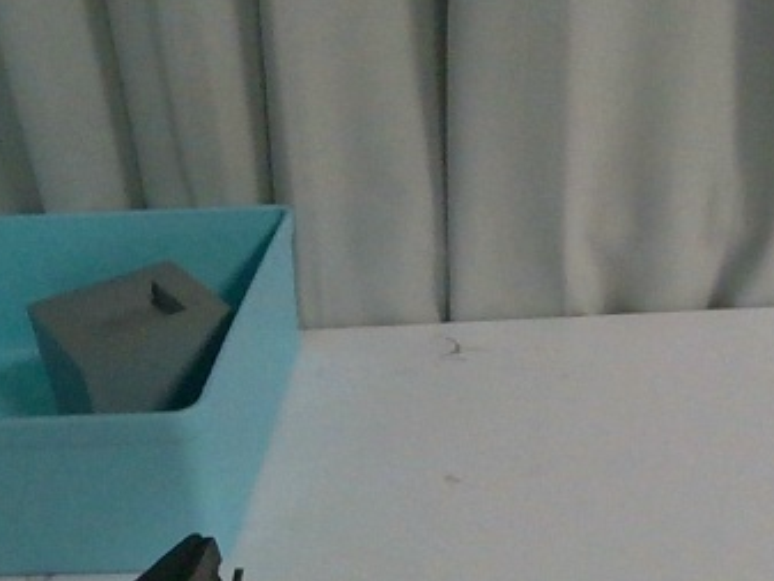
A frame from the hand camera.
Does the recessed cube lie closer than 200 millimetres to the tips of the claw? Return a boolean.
false
